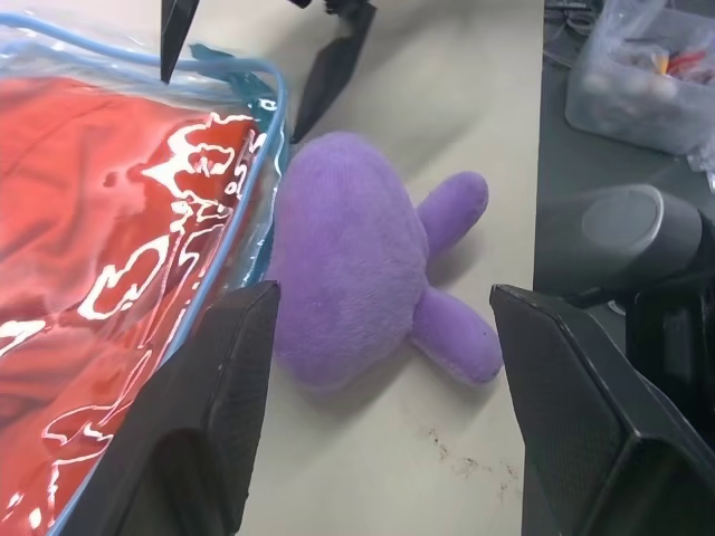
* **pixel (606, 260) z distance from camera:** 346 mm
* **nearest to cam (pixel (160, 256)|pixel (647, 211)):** Pixel (160, 256)
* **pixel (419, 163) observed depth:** 214 mm
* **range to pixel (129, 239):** 169 mm
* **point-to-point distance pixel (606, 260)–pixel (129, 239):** 337 mm
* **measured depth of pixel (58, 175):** 177 mm
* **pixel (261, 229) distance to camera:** 182 mm
